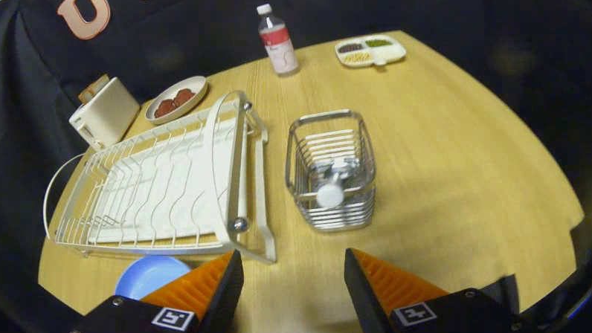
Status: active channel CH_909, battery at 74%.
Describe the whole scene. A light wooden table with a rounded edge stands against dark fabric, with a white dish rack on the left and a silver wire basket near the middle. Behind them are a toaster, a bowl holding reddish-brown items, a bottle and a small divided dish. The orange-padded fingers of a gripper reach in from the bottom, near a blue dish.
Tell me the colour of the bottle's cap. The bottle's cap is white.
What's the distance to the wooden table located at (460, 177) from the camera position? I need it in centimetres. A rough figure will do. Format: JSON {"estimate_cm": 24}
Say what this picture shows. A two-fingered gripper is held over a wooden table with a dish rack, a wire basket, a bottle and a few other kitchen items on it.
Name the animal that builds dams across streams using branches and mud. The beaver
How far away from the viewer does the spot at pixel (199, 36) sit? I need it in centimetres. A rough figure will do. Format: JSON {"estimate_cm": 60}
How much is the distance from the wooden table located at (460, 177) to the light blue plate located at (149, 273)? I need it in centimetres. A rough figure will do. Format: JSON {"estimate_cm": 40}
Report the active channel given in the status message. CH_909
